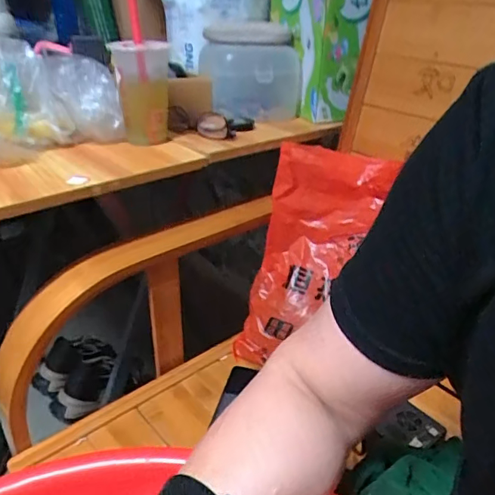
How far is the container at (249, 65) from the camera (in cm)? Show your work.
Opposite edges: (198, 71), (301, 71)
True size ≈ 17.9 cm
Apparent size = 301 - 198 = 103 px
Focal length ≈ 470 px
Distance = focal length * true size / apparent size = 470 * 17.9 / 103 = 81.7 cm
